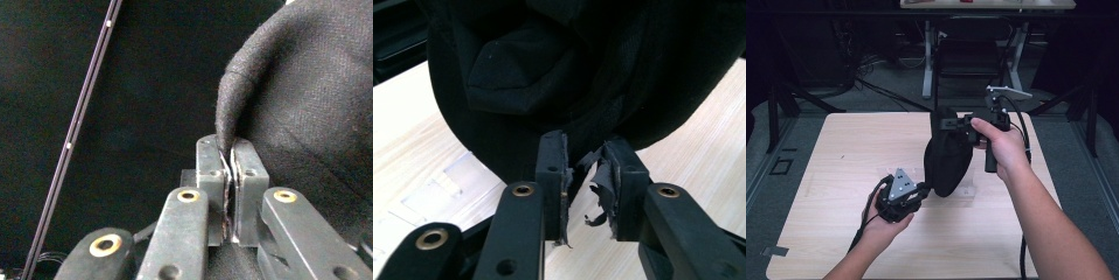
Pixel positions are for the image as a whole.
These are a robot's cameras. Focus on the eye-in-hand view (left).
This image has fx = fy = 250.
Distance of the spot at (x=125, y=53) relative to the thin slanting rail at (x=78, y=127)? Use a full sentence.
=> The distance from the thin slanting rail at (x=78, y=127) to the spot at (x=125, y=53) is 384 millimetres.
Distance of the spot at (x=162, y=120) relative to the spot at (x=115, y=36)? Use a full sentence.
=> The distance from the spot at (x=115, y=36) to the spot at (x=162, y=120) is 420 millimetres.
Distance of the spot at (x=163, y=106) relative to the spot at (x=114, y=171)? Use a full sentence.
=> The distance from the spot at (x=114, y=171) to the spot at (x=163, y=106) is 385 millimetres.
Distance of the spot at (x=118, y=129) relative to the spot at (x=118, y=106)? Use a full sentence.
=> The distance from the spot at (x=118, y=106) to the spot at (x=118, y=129) is 102 millimetres.
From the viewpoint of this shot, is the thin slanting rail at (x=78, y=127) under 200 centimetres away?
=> yes
